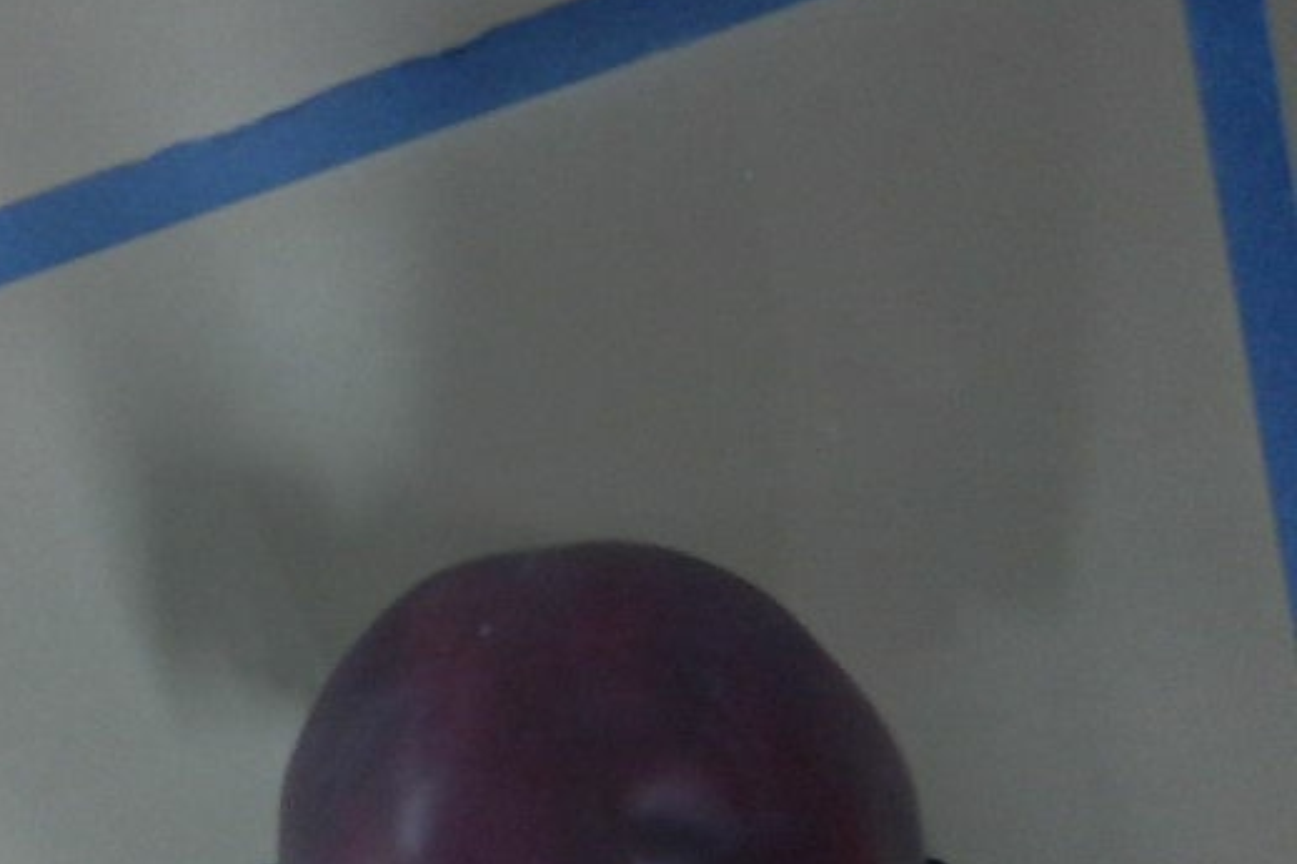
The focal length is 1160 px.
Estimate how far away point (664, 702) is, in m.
0.12
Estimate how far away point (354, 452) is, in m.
0.16
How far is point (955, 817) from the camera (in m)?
0.18
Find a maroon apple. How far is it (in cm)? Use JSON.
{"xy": [599, 820], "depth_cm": 11.4}
